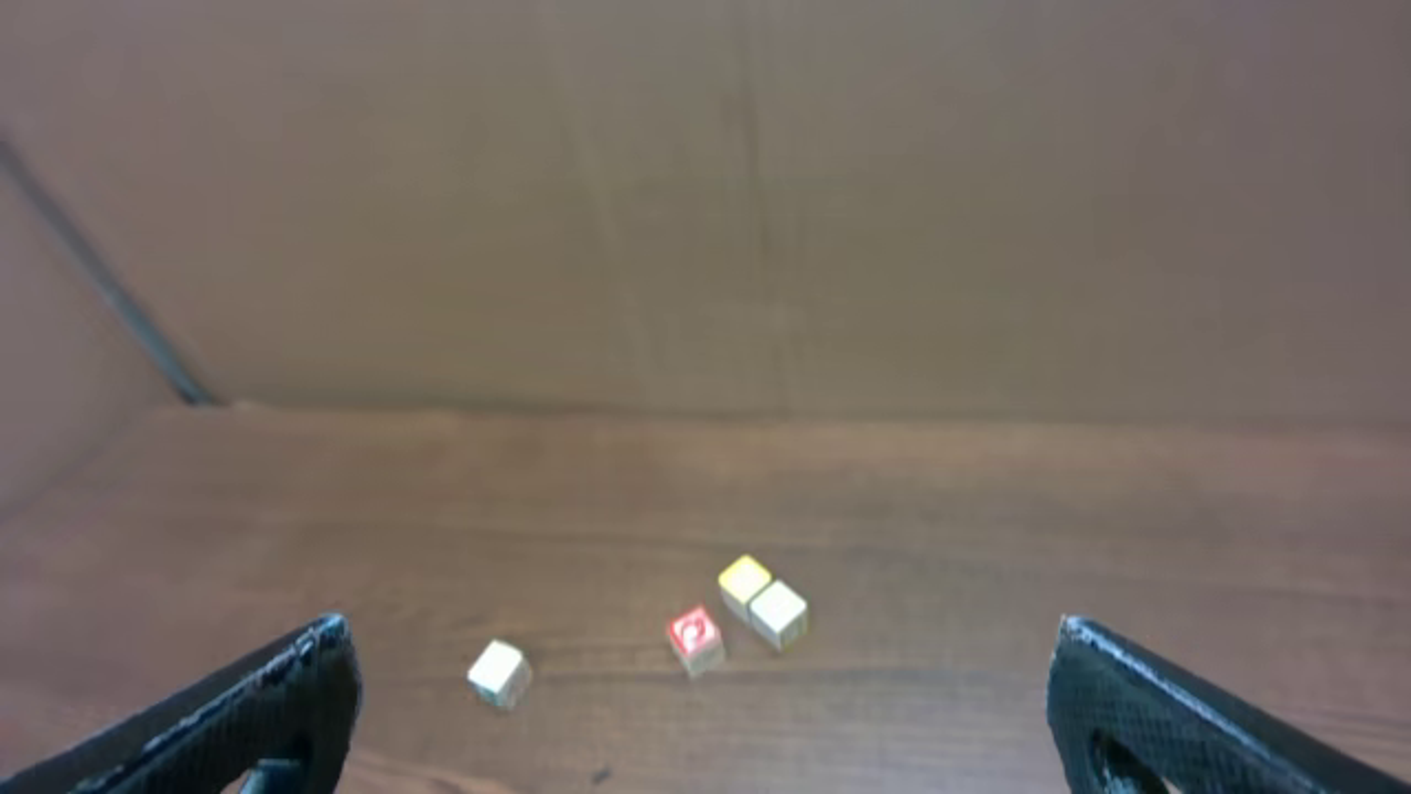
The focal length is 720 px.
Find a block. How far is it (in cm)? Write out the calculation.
Location: (501, 673)
Opposite edges: (482, 698), (519, 652)
Apparent span = sqrt((519 - 482)^2 + (698 - 652)^2) = 59 px
True span ≈ 4.0 cm
Distance = focal length * true span / apparent span = 720 * 4.0 / 59 = 48.8 cm
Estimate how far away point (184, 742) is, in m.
0.064
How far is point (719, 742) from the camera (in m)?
0.472
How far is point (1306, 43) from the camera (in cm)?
43.1
